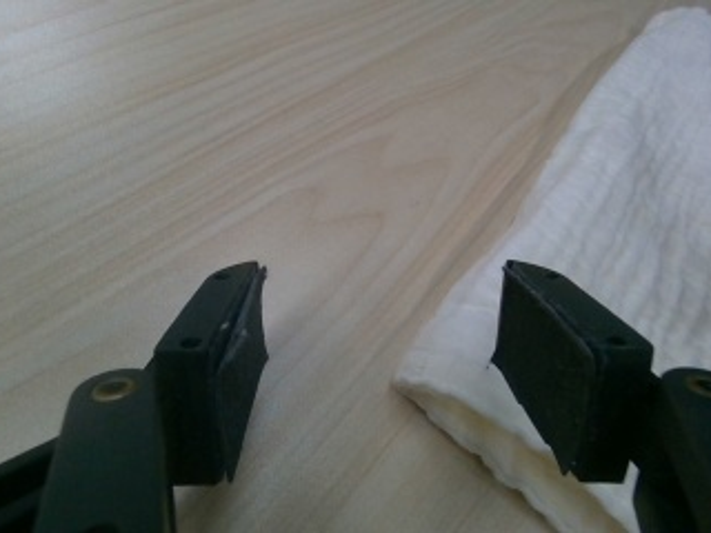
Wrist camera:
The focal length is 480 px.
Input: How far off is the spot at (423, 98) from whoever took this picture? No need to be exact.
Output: 199 millimetres or so.
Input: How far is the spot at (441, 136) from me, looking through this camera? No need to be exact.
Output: About 190 millimetres from the camera.
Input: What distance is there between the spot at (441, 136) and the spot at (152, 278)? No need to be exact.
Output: roughly 121 millimetres
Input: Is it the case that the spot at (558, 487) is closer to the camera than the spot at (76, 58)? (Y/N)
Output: Y
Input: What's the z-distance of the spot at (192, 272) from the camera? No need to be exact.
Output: Somewhere near 132 millimetres.
